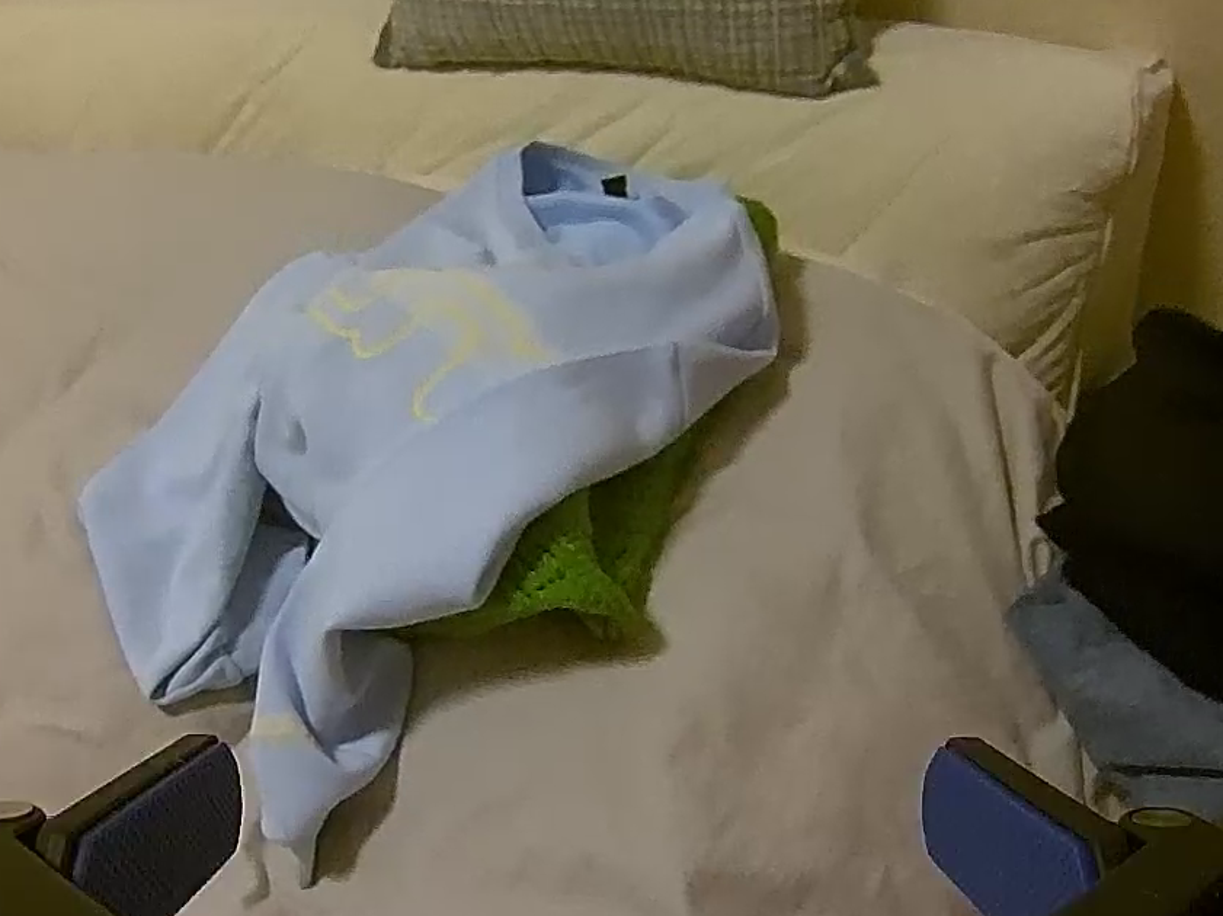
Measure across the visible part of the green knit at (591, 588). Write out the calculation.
Physical size ~ 7.8 cm
Edge pixels: (547, 511), (624, 644)
Size in the image = sqrt((624 - 547)**2 + (644 - 511)**2) = 154 px
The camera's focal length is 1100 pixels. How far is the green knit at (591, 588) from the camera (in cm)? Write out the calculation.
Depth = focal length * physical size / size in the image = 1100 * 7.8 / 154 = 55.7 cm
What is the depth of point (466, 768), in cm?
54.0
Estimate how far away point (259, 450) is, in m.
0.62
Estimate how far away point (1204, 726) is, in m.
0.51
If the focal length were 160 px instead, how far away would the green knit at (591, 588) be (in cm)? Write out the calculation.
Depth = focal length * physical size / size in the image = 160 * 7.8 / 154 = 8.1 cm
